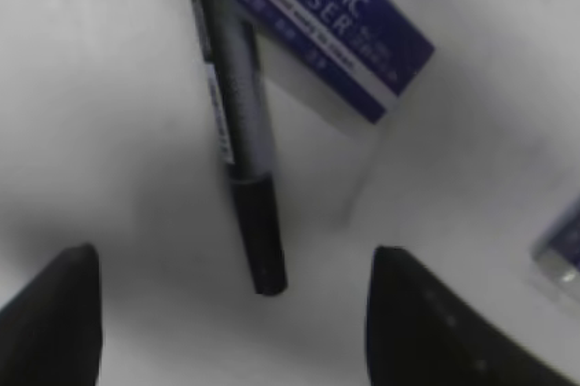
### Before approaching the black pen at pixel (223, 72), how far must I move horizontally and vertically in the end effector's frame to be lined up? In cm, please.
0.2 cm left; 3.7 cm up

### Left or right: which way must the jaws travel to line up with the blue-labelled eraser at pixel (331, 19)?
right

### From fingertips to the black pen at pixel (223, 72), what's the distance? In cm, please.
4.5 cm

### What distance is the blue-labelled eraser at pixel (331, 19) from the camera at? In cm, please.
12.2 cm

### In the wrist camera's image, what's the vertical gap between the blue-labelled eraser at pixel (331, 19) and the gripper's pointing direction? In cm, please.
4.8 cm up

